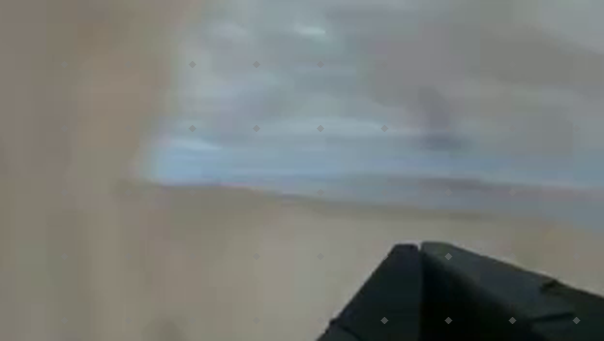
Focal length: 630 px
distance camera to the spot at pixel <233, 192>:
15.8 centimeters.
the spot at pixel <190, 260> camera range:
15.5 centimeters.
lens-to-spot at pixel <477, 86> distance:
14.9 centimeters.
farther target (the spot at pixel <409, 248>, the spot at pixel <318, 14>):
The spot at pixel <318, 14>.
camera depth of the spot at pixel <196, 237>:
15.7 centimeters.
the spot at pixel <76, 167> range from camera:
17.4 centimeters.
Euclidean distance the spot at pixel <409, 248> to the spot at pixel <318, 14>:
8.8 centimeters.
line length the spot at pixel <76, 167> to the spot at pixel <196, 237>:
4.2 centimeters.
